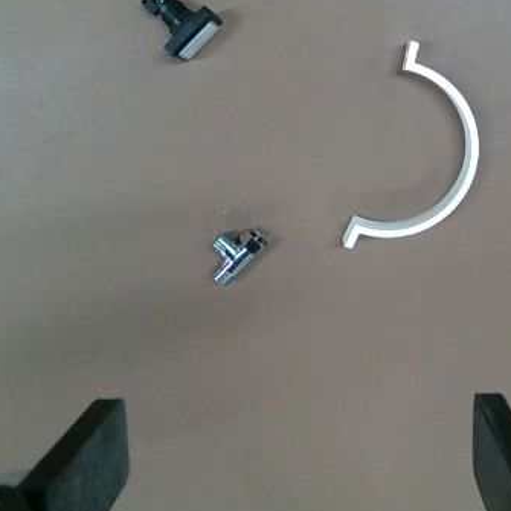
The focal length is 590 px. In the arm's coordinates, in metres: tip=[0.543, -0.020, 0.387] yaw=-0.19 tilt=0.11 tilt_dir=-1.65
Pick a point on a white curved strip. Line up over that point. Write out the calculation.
White curved strip: at (360, 226)
Going straight down, the gripper lands at: (323, 170)
Gap right in the picture ~ 0.032 m
Gap up in the picture ~ -0.050 m
Picture right, in the arm's axes = (cos(yaw), sin(yaw)) = (cos(-0.19), sin(-0.19)) = (0.982, -0.189)
Picture up, in the arm's axes = (-sin(yaw), cos(yaw)) = (0.189, 0.982)
Move = gap right * picture right + gap up * picture up = 0.032 * (0.982, -0.189) + (-0.050) * (0.189, 0.982) = (0.022, -0.055) m
New position = tip + move = (0.543, -0.020) + (0.022, -0.055) = (0.565, -0.075) m
Distance to move = sqrt(0.022**2 + (-0.055)**2) = 0.059 m
Lined up to begin with (within 0.02 m)? 0.059 >= 0.02, so no
